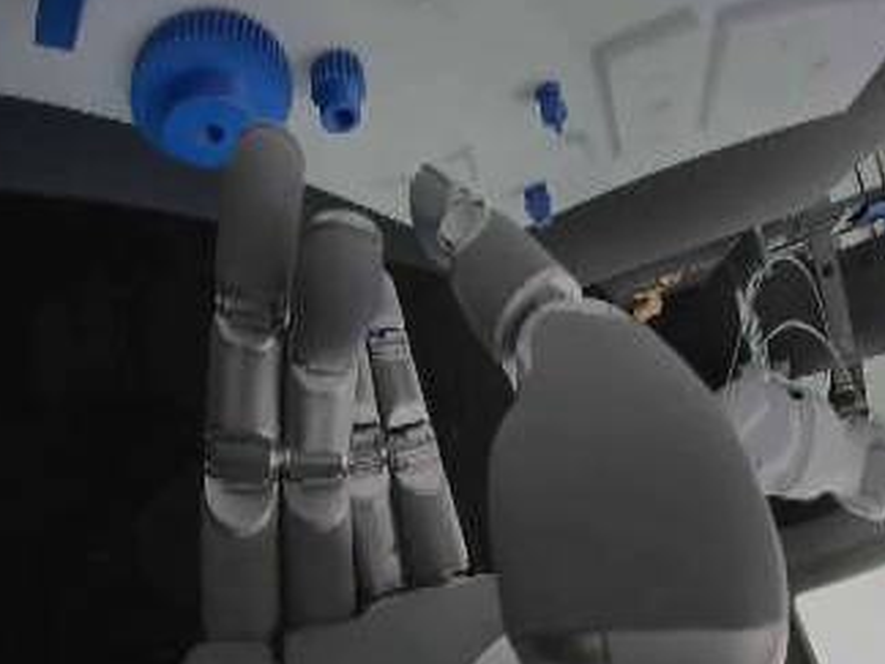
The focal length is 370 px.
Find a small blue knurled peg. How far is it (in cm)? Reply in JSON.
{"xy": [337, 86], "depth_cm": 11.4}
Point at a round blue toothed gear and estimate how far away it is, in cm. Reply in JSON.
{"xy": [208, 86], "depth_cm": 9.0}
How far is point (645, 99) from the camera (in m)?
0.175
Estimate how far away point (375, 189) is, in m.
0.219
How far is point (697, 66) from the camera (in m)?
0.153
